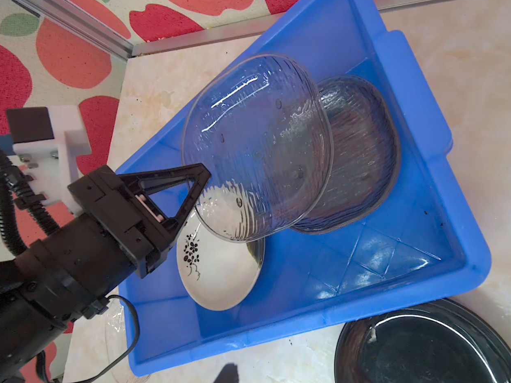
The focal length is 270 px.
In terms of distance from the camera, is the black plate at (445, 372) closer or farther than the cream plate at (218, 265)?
closer
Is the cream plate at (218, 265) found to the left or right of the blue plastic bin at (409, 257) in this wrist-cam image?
left
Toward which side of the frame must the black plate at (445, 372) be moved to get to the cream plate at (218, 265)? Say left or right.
left
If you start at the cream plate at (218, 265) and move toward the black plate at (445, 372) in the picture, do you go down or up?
down
